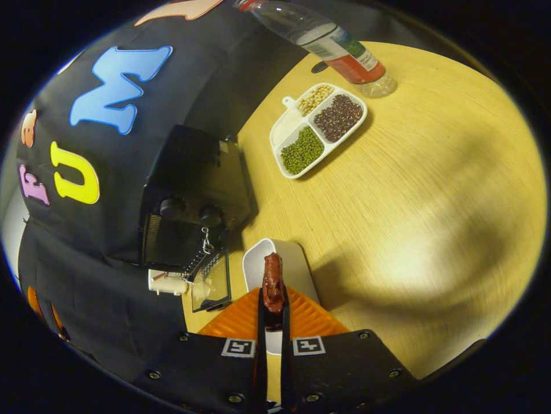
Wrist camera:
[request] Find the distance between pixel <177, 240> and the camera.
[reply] 13.0 inches
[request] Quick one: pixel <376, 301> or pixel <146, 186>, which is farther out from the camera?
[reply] pixel <146, 186>
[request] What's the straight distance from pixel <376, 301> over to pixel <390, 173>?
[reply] 5.3 inches
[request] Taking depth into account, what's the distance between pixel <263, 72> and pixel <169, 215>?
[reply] 18.1 inches
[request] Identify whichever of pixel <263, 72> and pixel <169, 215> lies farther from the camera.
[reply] pixel <263, 72>
